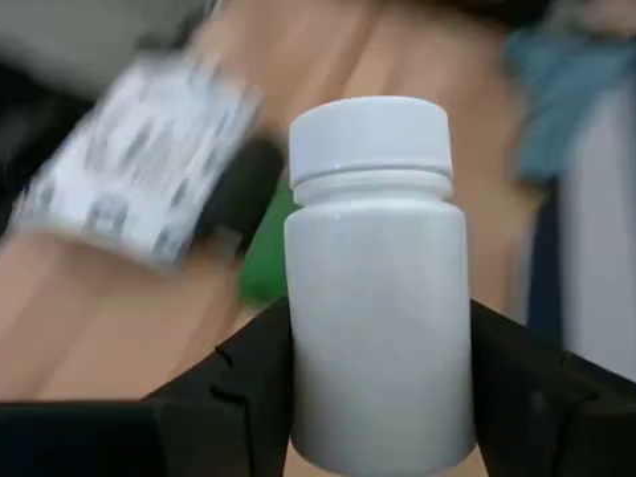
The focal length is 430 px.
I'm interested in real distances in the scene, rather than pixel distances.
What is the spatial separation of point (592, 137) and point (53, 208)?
14.12 inches

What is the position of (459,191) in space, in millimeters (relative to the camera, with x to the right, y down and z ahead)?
(135, -45, 406)

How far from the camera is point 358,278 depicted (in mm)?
79

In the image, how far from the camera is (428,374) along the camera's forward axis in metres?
0.078

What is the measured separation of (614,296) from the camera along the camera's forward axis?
7.61 inches

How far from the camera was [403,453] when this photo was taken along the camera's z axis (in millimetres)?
75

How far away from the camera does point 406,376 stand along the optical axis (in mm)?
77

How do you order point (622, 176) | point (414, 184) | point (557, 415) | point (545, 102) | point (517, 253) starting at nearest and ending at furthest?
point (557, 415), point (414, 184), point (622, 176), point (517, 253), point (545, 102)

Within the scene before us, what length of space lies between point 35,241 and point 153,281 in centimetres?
10.3

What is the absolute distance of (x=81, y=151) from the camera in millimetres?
324

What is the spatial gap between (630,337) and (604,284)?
36 millimetres

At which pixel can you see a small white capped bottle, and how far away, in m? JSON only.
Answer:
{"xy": [372, 265], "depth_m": 0.078}

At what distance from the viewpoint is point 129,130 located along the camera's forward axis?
0.343 m

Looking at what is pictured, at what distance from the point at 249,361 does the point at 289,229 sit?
1.17 inches

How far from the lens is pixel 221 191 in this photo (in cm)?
34.1

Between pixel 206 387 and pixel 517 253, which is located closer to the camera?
pixel 206 387

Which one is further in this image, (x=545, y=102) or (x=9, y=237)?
(x=545, y=102)

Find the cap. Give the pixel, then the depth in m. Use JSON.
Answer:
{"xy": [369, 133], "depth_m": 0.082}

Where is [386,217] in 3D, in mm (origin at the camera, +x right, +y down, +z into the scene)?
(13, -4, 79)
